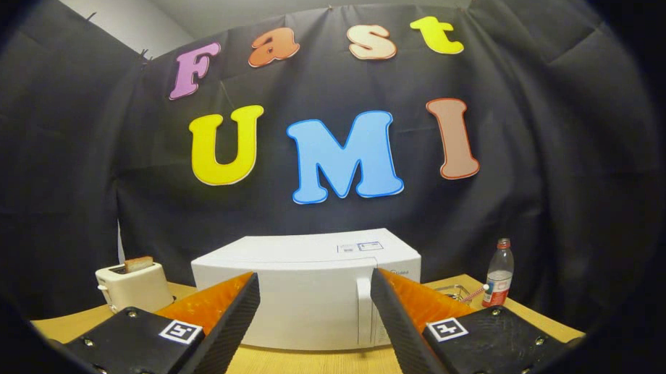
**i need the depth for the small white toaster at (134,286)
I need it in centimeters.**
38.6 cm.

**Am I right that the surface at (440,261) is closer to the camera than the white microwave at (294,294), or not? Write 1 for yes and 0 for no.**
0

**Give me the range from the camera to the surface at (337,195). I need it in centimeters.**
71.1 cm.

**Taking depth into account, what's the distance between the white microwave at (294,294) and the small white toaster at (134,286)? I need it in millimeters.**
448 mm.

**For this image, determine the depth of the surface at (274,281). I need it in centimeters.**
34.0 cm.

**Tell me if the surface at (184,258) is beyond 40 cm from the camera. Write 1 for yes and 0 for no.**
1

